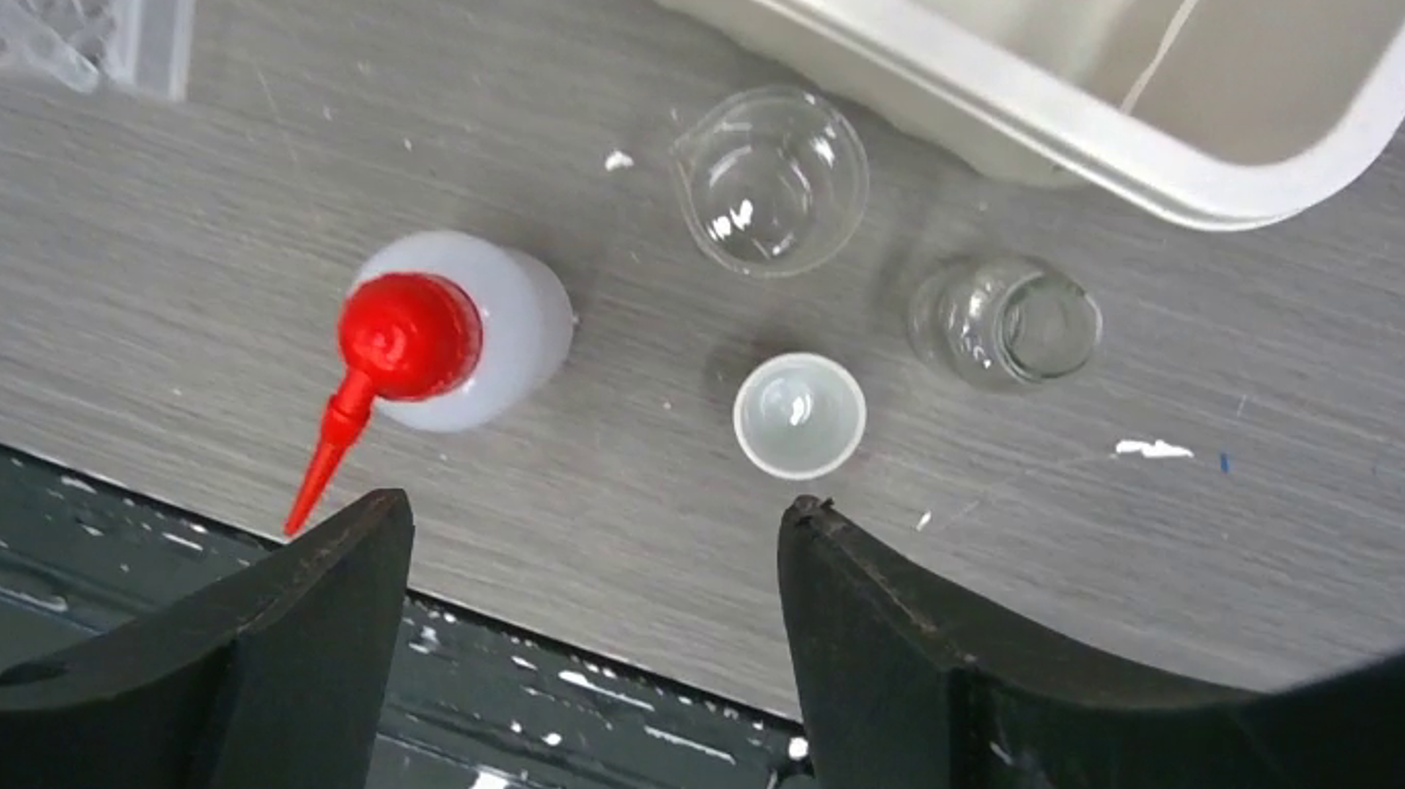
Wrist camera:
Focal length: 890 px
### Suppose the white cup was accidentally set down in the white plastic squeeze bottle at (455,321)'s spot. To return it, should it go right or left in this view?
Right

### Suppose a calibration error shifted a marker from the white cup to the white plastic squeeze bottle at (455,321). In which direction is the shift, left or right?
Left

